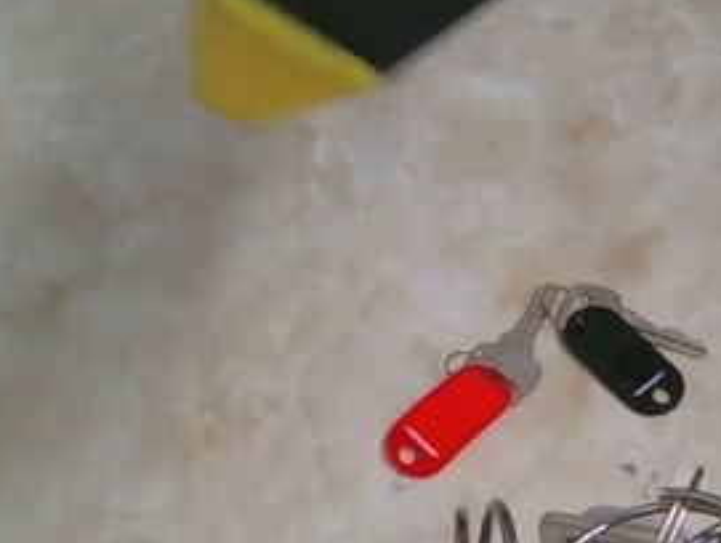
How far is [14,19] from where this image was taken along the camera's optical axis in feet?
1.672

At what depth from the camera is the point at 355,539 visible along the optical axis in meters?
0.322

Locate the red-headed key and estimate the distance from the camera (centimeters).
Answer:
(448,421), 33.6 centimeters

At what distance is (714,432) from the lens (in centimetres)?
33.1

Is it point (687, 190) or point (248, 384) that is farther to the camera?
point (687, 190)

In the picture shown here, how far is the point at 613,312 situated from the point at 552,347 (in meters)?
0.025

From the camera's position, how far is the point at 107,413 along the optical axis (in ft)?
1.189

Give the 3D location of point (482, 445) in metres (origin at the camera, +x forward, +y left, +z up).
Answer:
(0.338, -0.040, -0.057)

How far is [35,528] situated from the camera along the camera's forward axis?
33.7 centimetres

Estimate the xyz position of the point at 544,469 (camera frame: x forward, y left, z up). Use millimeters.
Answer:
(330, -59, -64)

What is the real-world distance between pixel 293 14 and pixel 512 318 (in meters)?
0.203

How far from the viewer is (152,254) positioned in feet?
1.335

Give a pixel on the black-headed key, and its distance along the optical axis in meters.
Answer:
(623, 360), 0.346 meters

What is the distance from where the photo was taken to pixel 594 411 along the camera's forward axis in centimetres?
34.1

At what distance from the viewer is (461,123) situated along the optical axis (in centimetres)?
43.5

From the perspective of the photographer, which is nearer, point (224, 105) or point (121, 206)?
point (224, 105)

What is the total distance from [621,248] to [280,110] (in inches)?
8.28

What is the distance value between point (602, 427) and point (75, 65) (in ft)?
0.950

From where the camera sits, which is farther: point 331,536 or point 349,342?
point 349,342
